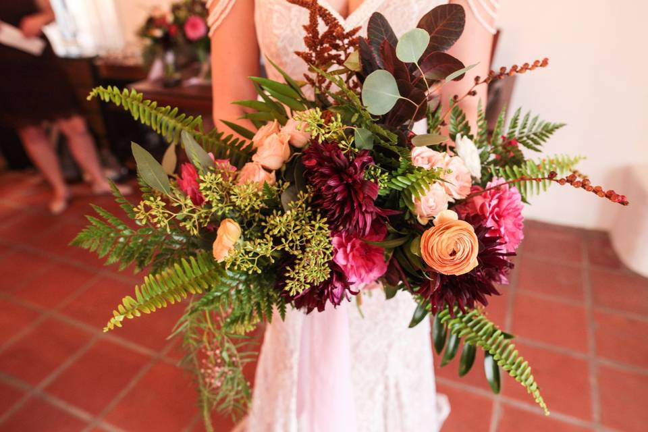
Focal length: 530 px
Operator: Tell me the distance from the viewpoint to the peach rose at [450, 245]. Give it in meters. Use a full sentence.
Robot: Seen from the camera, the peach rose at [450, 245] lies at a depth of 0.454 m.
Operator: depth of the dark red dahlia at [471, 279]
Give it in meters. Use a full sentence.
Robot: The dark red dahlia at [471, 279] sits 0.502 m from the camera.
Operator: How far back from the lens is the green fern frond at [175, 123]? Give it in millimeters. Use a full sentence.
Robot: Relative to the camera, the green fern frond at [175, 123] sits at a depth of 569 mm.
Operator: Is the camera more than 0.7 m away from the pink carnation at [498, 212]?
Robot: no
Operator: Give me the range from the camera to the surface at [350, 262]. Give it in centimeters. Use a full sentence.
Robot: The camera is separated from the surface at [350, 262] by 51.7 cm.
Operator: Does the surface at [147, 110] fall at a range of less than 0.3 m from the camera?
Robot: no
